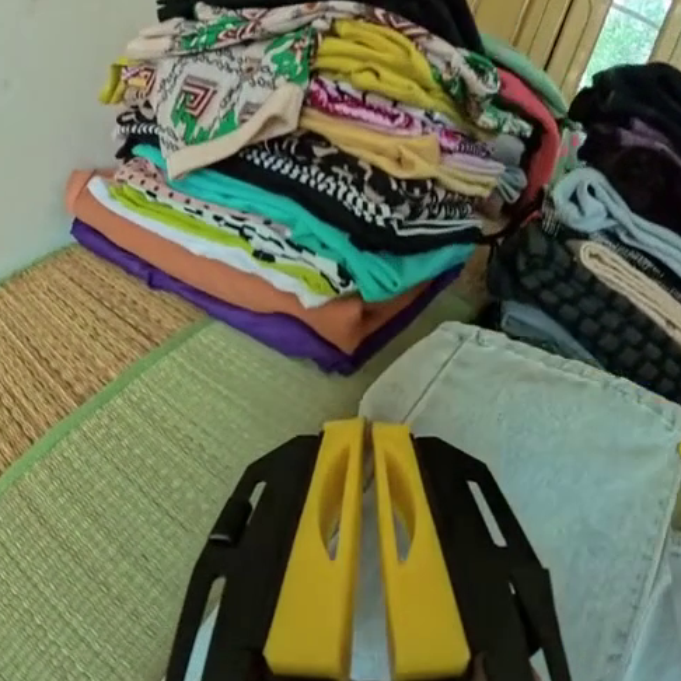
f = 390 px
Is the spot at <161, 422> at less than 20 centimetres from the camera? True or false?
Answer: False
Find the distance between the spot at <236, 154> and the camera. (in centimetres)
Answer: 44.8 centimetres
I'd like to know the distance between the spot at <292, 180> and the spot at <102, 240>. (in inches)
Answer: 15.1 inches
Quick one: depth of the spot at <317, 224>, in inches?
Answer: 16.3 inches
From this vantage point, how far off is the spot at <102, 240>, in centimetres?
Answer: 59.9 centimetres
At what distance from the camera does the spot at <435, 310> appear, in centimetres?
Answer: 64.8 centimetres
